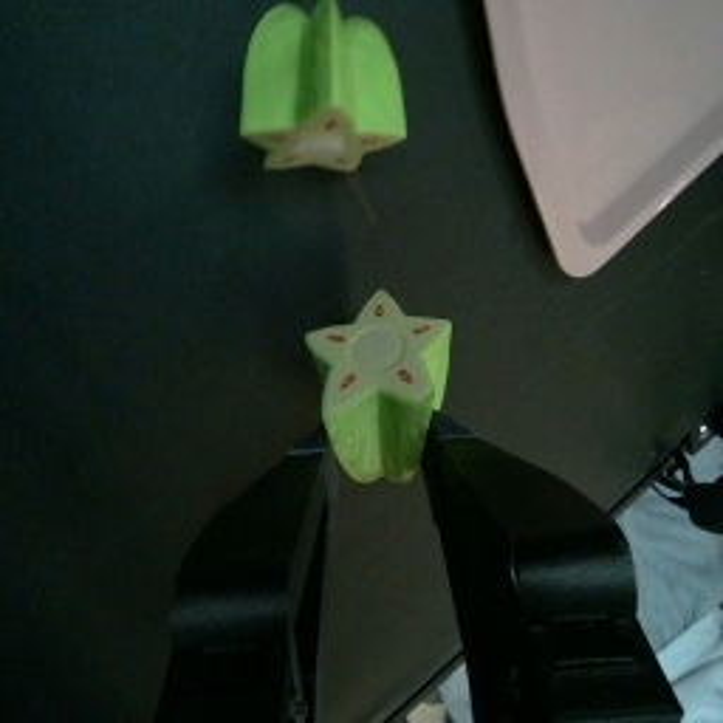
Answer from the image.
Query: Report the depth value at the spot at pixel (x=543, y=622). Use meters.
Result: 0.071 m
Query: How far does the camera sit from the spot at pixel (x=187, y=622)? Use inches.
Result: 2.7 in
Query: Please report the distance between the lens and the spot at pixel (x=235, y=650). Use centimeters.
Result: 7.0 cm
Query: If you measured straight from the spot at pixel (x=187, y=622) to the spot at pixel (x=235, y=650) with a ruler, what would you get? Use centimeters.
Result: 0.8 cm
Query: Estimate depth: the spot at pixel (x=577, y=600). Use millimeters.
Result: 71 mm
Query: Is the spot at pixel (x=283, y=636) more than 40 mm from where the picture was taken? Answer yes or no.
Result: yes
